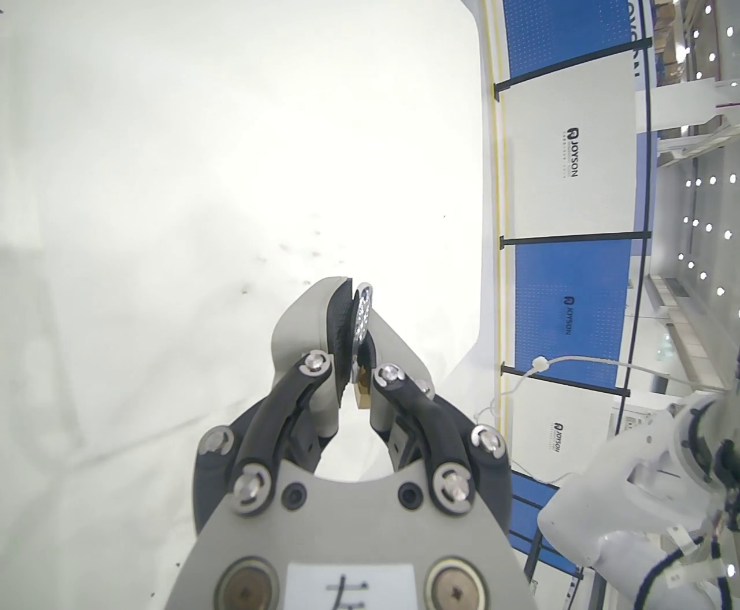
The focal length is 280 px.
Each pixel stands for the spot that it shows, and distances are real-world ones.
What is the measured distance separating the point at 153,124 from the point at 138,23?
1.94 inches

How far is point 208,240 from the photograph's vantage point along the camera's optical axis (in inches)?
6.50

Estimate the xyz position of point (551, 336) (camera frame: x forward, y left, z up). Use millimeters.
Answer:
(2859, -2032, -328)

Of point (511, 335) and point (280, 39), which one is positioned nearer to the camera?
point (280, 39)

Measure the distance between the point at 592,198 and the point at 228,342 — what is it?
10.085 feet

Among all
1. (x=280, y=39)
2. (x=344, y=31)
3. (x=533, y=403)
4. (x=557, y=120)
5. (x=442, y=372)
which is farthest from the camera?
(x=533, y=403)

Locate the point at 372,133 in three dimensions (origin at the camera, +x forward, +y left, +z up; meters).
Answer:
(0.259, -0.012, 0.164)

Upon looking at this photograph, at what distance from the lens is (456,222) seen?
0.436 m

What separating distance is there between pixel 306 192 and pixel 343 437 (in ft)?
0.804

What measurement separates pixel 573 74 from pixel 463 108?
2.742 m

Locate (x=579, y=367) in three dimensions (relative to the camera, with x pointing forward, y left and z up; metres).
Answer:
(2.786, -2.294, -0.644)

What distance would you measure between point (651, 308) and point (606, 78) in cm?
221.9

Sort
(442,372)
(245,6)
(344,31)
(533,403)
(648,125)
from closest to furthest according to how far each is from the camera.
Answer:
(245,6) → (344,31) → (442,372) → (648,125) → (533,403)

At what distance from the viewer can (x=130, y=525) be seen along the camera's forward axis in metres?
0.150

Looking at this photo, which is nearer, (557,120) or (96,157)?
(96,157)

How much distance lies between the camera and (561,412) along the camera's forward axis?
309.3cm

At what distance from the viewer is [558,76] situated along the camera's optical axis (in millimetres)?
2103

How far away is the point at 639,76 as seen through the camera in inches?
69.55

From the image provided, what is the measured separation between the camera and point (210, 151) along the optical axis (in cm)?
15.8

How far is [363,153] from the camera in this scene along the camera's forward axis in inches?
10.03

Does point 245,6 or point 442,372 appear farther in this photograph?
point 442,372

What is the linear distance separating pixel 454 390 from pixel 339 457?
229.8 cm

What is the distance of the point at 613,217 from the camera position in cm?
219.6
